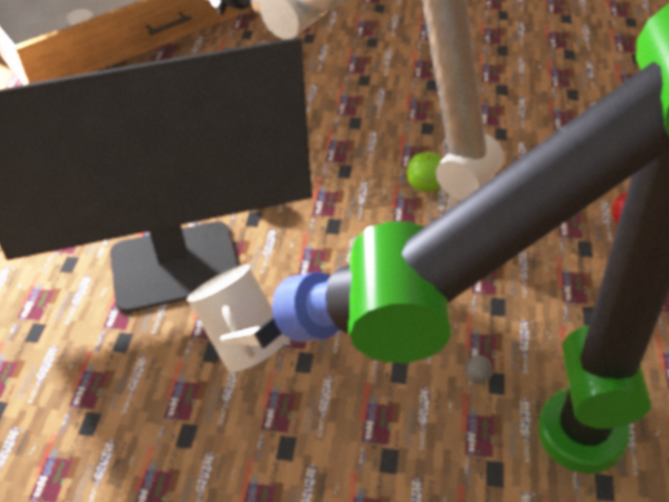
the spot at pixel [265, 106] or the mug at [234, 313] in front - The mug at [234, 313]
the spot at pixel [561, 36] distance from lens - 1.9 meters
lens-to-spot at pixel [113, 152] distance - 1.2 meters
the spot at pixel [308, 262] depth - 1.4 meters
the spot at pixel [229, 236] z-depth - 1.5 meters
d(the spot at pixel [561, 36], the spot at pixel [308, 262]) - 0.9 meters
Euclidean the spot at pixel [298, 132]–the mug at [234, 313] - 0.4 meters
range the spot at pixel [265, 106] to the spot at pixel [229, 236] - 0.3 meters
